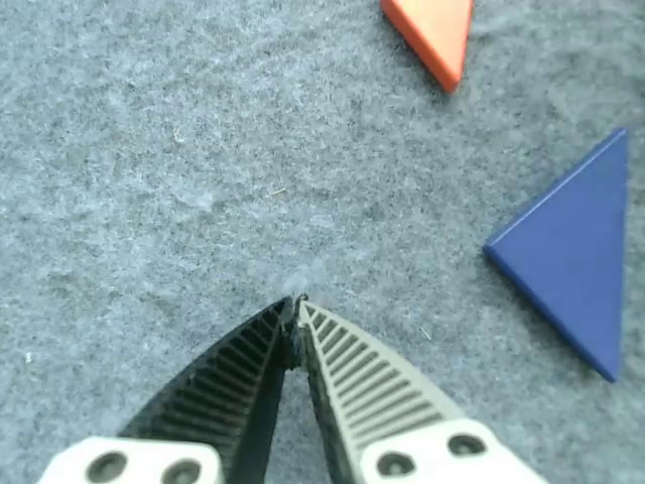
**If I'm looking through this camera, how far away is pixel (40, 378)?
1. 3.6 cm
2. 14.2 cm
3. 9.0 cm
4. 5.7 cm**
2

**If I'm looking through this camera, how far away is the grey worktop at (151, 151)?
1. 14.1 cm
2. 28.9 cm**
1

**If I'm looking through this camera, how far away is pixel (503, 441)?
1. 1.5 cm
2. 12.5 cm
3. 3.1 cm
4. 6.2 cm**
2

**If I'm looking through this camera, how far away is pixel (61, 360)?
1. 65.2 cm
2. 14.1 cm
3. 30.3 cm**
2

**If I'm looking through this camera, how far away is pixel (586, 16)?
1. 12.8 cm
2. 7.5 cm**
1

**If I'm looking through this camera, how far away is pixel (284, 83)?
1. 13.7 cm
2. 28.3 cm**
1

